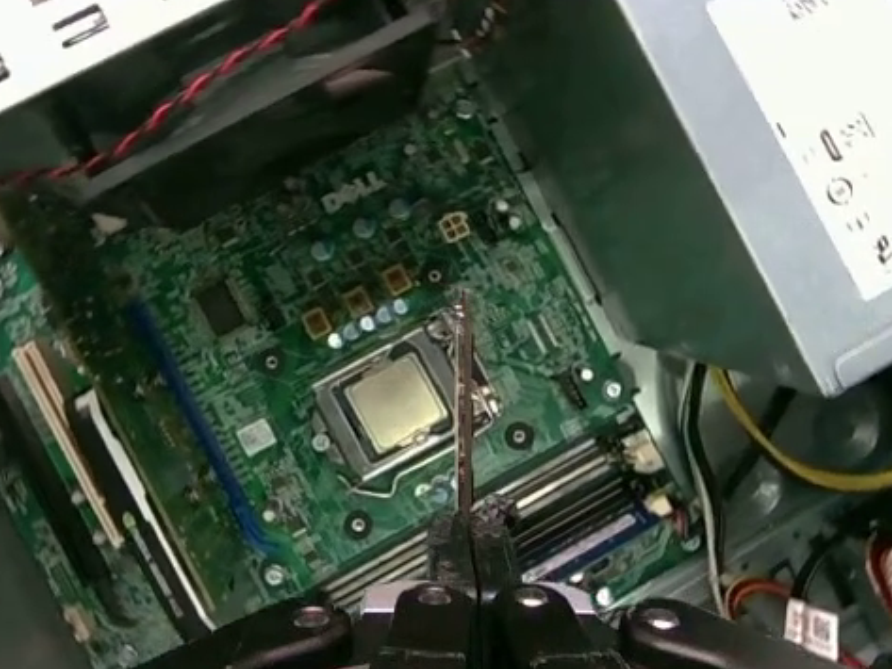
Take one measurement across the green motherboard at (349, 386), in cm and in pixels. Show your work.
Physical span ≈ 24.9 cm
Opposite edges: (0, 486), (592, 317)
Span in pixels = √((592 − 0)² + (486 − 317)²) = 616 px
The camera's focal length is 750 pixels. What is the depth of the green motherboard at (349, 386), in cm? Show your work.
Distance = focal length × physical span / span in pixels = 750 × 24.9 / 616 = 30.3 cm
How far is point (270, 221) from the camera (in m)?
0.306
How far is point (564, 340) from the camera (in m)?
0.313
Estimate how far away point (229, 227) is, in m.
0.305
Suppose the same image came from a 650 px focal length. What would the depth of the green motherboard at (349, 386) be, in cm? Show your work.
Distance = focal length × physical span / span in pixels = 650 × 24.9 / 616 = 26.3 cm
